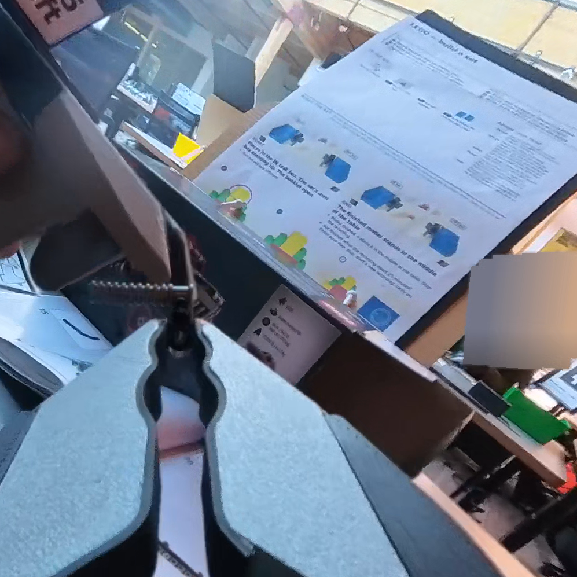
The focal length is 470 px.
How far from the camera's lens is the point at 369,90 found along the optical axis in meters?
0.614

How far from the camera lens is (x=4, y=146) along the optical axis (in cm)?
15.1

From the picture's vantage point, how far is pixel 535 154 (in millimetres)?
575

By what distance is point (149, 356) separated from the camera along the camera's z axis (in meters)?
0.108

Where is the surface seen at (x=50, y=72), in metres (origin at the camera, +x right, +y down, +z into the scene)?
(-0.073, -0.065, 0.141)

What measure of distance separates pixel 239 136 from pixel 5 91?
1.461ft

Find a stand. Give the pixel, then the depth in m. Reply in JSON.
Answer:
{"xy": [408, 186], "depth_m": 0.537}

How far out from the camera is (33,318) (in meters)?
0.342

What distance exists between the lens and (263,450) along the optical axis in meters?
0.084

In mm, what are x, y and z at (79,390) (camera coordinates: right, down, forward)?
(-45, 22, 92)

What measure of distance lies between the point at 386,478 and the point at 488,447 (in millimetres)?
1789

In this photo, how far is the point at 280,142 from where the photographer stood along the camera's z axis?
56.6 centimetres

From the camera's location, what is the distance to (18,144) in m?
0.154

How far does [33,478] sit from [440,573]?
0.064m

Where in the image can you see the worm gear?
[136,286]
